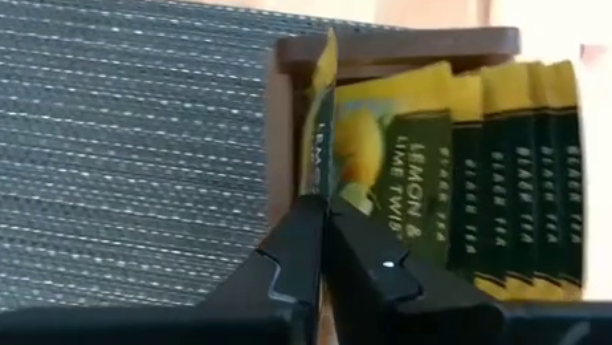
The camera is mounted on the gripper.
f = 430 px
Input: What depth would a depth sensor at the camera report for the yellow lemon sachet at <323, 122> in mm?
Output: About 113 millimeters
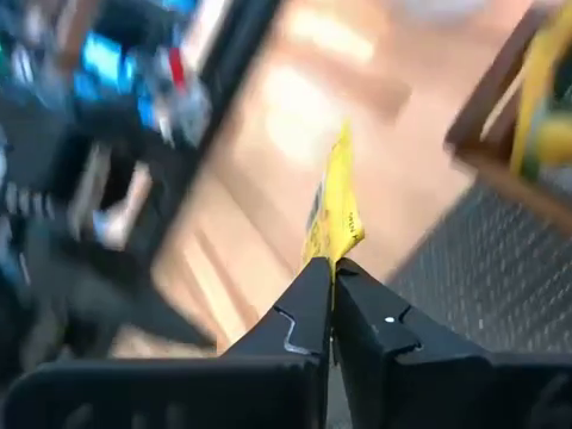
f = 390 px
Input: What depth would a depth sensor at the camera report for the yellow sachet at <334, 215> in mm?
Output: About 110 millimeters
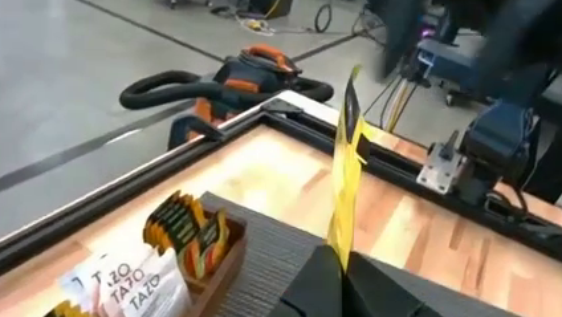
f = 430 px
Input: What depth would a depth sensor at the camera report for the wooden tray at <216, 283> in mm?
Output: About 373 millimeters
